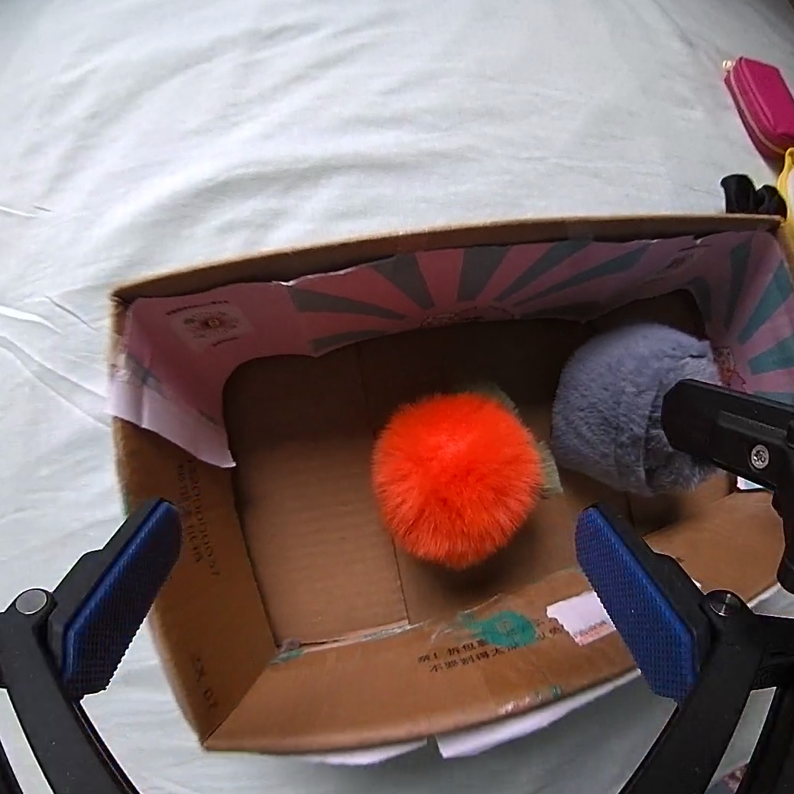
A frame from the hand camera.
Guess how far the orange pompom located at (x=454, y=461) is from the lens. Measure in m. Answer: The camera is separated from the orange pompom located at (x=454, y=461) by 0.166 m.
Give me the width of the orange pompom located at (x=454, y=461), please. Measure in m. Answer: The orange pompom located at (x=454, y=461) is approximately 0.066 m in width.
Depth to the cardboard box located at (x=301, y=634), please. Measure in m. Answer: The distance from the camera to the cardboard box located at (x=301, y=634) is 0.210 m.
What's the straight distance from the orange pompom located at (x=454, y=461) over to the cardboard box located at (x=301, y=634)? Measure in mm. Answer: The actual distance between the orange pompom located at (x=454, y=461) and the cardboard box located at (x=301, y=634) is close to 128 mm.
